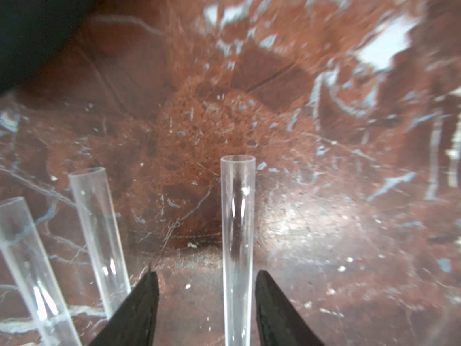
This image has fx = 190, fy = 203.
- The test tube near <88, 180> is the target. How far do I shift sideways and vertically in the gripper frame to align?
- left by 6.0 centimetres and up by 4.0 centimetres
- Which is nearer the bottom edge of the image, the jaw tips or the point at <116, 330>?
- the point at <116, 330>
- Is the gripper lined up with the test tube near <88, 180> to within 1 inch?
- no
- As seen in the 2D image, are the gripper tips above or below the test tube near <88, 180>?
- below
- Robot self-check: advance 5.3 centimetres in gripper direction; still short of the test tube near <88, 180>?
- no
